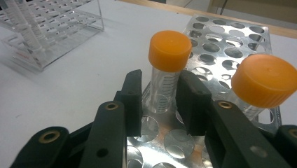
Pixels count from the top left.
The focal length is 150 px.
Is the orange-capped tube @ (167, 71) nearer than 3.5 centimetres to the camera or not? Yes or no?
no

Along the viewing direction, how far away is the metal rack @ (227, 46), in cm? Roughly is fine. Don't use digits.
seventeen centimetres

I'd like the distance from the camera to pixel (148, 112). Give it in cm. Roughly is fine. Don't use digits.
ten centimetres

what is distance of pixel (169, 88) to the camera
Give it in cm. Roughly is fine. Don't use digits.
eight centimetres

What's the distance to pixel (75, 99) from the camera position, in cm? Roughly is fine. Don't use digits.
twenty-one centimetres

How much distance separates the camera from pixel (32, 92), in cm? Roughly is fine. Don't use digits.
twenty-one centimetres

